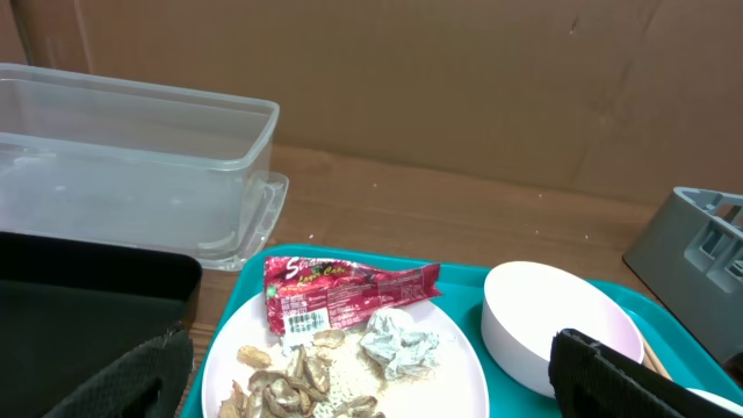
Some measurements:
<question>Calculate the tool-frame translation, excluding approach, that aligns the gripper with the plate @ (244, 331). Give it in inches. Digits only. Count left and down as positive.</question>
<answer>(+3.6, +5.0)</answer>
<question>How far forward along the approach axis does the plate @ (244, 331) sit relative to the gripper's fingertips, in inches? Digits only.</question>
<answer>5.3</answer>
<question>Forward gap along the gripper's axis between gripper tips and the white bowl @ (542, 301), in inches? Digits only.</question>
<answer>8.1</answer>
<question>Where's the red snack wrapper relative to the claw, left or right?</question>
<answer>left</answer>
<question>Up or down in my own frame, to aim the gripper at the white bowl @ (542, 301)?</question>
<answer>down</answer>
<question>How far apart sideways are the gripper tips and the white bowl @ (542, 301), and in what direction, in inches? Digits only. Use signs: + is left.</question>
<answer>-6.2</answer>
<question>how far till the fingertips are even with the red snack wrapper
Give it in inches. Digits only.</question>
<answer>6.2</answer>
